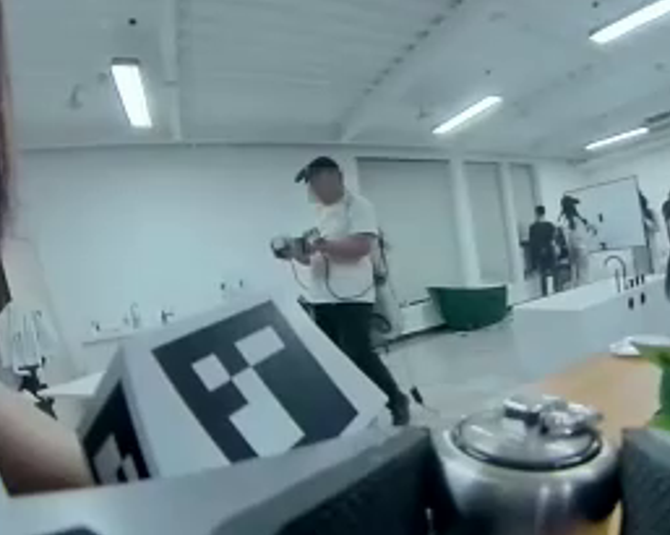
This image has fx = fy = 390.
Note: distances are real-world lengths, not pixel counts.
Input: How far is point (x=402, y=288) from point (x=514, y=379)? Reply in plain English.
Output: Just about 2.10 metres.
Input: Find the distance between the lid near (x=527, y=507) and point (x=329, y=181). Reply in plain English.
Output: About 2.20 metres.
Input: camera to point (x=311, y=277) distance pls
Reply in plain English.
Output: Looks like 2.32 metres.
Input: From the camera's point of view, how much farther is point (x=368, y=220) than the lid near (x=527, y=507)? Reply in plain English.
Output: Looks like 2.16 metres.
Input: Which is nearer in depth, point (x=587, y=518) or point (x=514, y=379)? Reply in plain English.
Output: The closer one is point (x=587, y=518).
